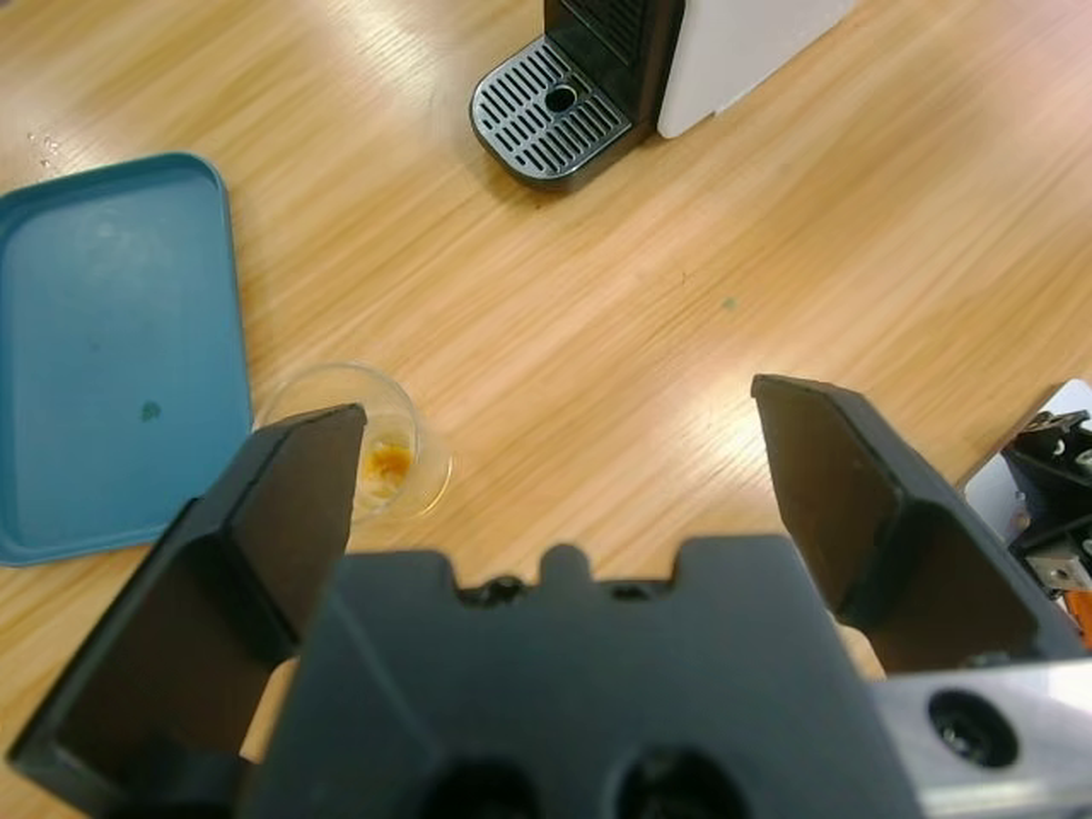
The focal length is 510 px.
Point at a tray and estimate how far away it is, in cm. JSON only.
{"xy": [123, 357], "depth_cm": 30.5}
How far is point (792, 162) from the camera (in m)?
0.328
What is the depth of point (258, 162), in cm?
32.6
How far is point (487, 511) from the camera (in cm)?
29.4
